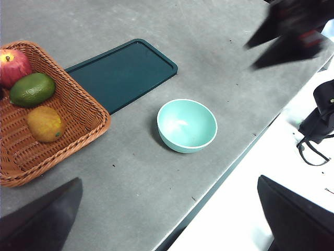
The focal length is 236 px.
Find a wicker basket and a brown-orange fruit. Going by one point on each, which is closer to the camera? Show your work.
Wicker basket: pixel (78, 112), depth ≈ 46.0 cm
Brown-orange fruit: pixel (45, 124), depth ≈ 39.9 cm
Comparison: 39.9 < 46.0
Answer: brown-orange fruit
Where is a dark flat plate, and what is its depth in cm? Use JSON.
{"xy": [120, 73], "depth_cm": 57.9}
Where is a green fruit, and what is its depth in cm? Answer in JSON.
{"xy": [32, 89], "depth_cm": 43.7}
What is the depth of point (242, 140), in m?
0.530
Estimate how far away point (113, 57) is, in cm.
60.8
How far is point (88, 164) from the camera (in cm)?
43.1
